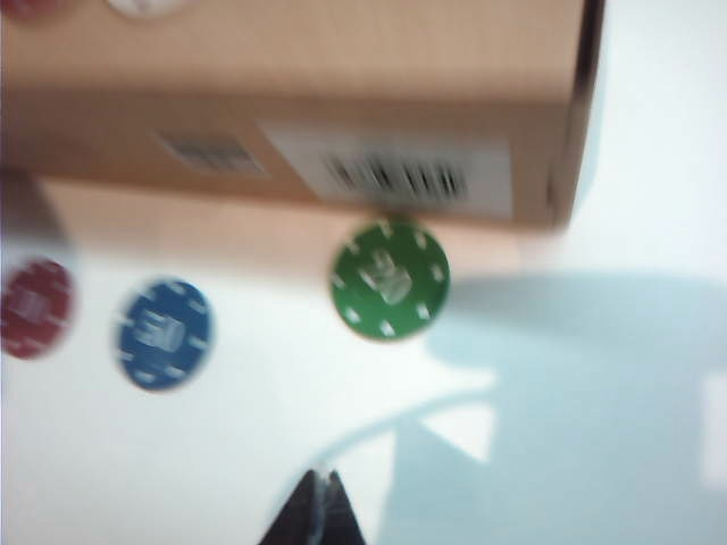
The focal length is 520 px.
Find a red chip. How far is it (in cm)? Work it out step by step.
Pixel: (35, 308)
Endpoints: (36, 259), (36, 357)
Size in pixels = 357 - 259 = 98 px
Real size ≈ 3.7 cm
Distance = focal length · real size / size in pixels = 520 · 3.7 / 98 = 19.6 cm
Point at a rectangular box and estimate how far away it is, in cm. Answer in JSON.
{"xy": [341, 91], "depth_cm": 10.3}
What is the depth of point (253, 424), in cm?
16.1
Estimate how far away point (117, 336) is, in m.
0.181
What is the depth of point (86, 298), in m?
0.189
